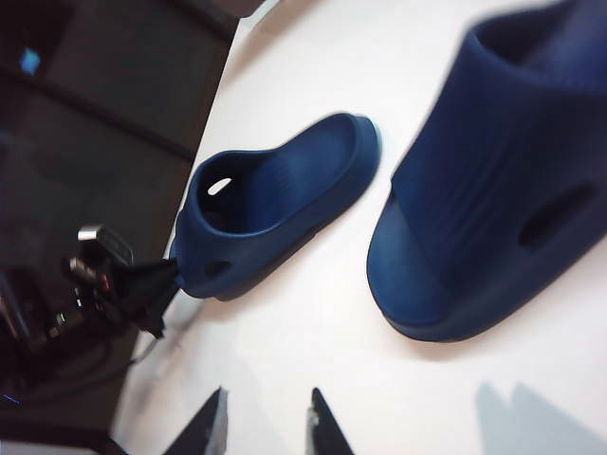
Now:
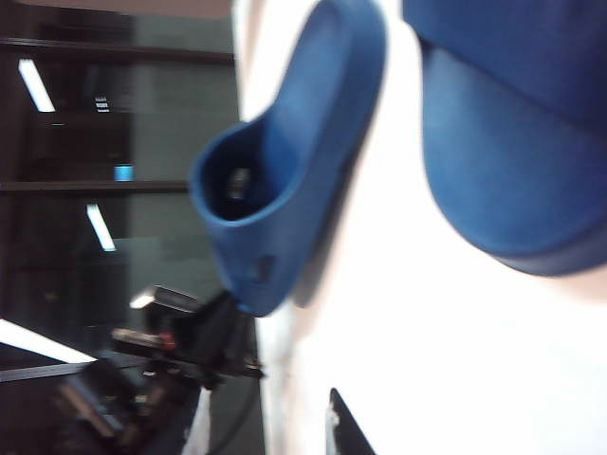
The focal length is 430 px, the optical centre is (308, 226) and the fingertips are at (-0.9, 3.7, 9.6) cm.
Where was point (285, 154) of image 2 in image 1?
[270, 194]
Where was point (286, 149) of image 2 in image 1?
[273, 192]
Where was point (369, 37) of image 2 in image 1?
[367, 165]
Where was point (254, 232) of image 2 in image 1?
[228, 244]
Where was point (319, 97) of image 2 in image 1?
[316, 174]
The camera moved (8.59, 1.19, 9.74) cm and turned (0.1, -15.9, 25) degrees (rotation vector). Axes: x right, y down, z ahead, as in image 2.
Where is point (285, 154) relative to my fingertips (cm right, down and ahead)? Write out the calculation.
Match in image 1: (270, 194)
Lens distortion: small
Without the rotation = (270, 194) rotated by (-0.1, 15.9, -25) degrees = (377, 188)
Shift in x = 377 − 285 = 92 px
Pixels from centre = 377 − 308 = 69 px
Depth = (focal length × move right − pixels from centre × move ahead) ÷ shift = (430 × 8.59 − 69 × 9.74) ÷ 92 = (3693.7 − 672.06) ÷ 92 = 3021.64 ÷ 92 = 32.8 cm
Right of the camera = (x − centre x) × depth ÷ focal length = (285 − 308) × 32.8 ÷ 430 = -1.8 cm
Down from the camera = (y − centre y) × depth ÷ focal length = (154 − 226) × 32.8 ÷ 430 = -5.5 cm
From the fingertips = (right, down, depth) − fingertips = (-1.8, -5.5, 32.8) − (-0.9, 3.7, 9.6) = (-0.9, -9.2, 23.2) cm
Would the fingertips close on that exact spot? no
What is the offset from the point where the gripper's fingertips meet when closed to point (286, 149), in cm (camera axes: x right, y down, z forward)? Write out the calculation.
Match in image 1: (273, 192)
Lens distortion: small
Without the rotation = (273, 192) rotated by (-0.1, 15.9, -25) degrees = (378, 185)
Shift in x = 378 − 286 = 92 px
Pixels from centre = 378 − 308 = 70 px
Depth = (focal length × move right − pixels from centre × move ahead) ÷ shift = (430 × 8.59 − 70 × 9.74) ÷ 92 = (3693.7 − 681.8) ÷ 92 = 3011.9 ÷ 92 = 32.7 cm
Right of the camera = (x − centre x) × depth ÷ focal length = (286 − 308) × 32.7 ÷ 430 = -1.7 cm
Down from the camera = (y − centre y) × depth ÷ focal length = (149 − 226) × 32.7 ÷ 430 = -5.9 cm
From the fingertips = (right, down, depth) − fingertips = (-1.7, -5.9, 32.7) − (-0.9, 3.7, 9.6) = (-0.8, -9.6, 23.1) cm
Would the fingertips close on that exact spot? no
